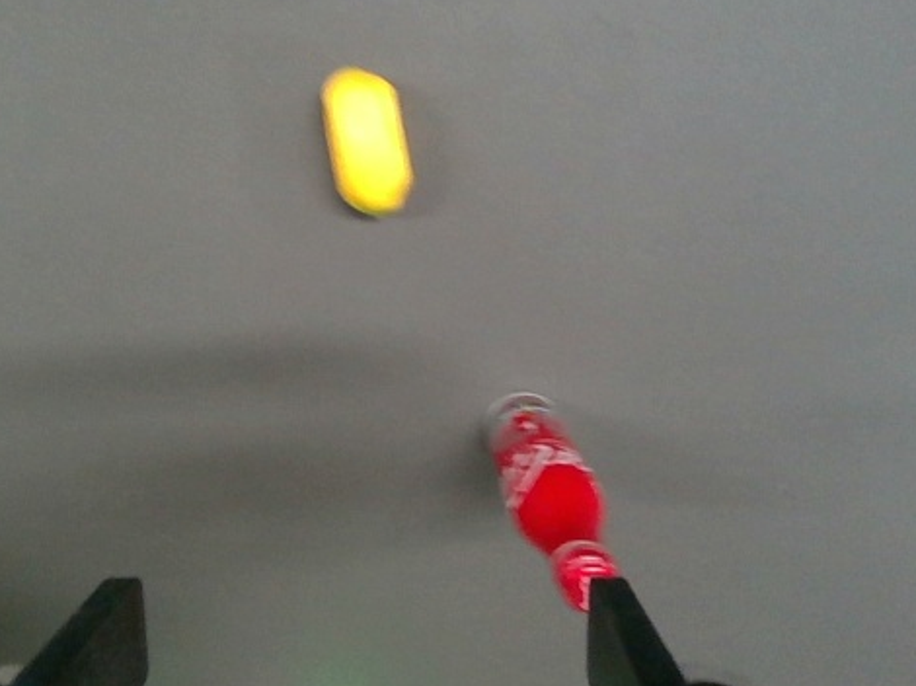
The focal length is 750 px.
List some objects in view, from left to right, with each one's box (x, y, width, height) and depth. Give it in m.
- yellow capsule-shaped object: [322, 68, 91, 148], 0.409 m
- red soda bottle: [487, 394, 133, 218], 0.388 m

